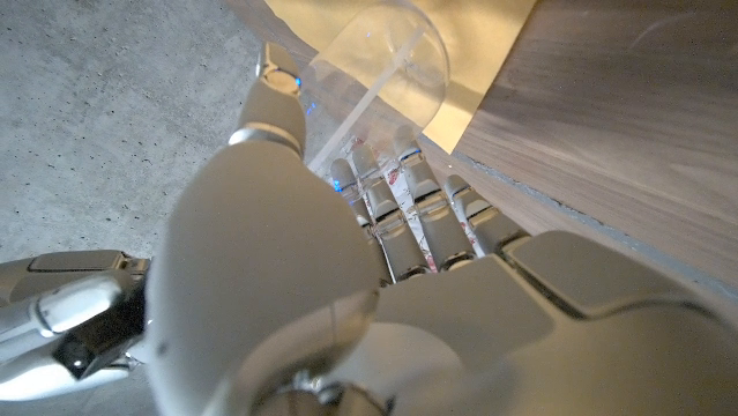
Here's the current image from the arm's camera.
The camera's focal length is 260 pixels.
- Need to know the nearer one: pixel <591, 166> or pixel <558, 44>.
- pixel <558, 44>
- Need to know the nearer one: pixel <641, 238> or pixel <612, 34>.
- pixel <612, 34>
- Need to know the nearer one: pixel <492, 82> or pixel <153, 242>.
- pixel <492, 82>
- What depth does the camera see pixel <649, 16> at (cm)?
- about 8.3 cm
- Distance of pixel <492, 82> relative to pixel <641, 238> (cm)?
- about 14.6 cm
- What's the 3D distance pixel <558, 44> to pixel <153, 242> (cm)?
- about 98.0 cm
